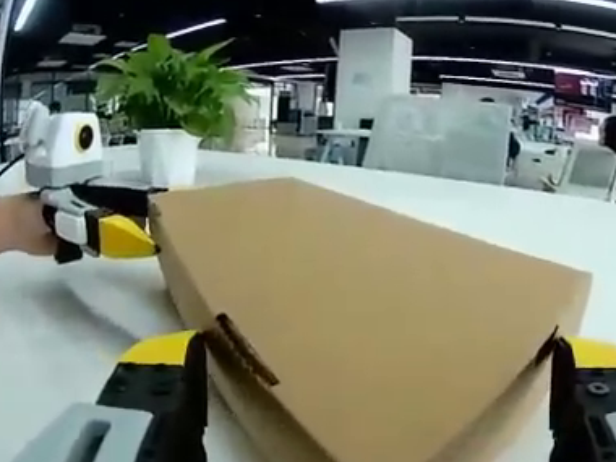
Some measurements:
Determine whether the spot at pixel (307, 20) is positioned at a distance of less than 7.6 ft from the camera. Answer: no
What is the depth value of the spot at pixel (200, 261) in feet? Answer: ~0.5 ft
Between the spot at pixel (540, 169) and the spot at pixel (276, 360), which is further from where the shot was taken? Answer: the spot at pixel (540, 169)
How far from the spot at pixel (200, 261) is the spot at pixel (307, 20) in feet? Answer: ~17.4 ft
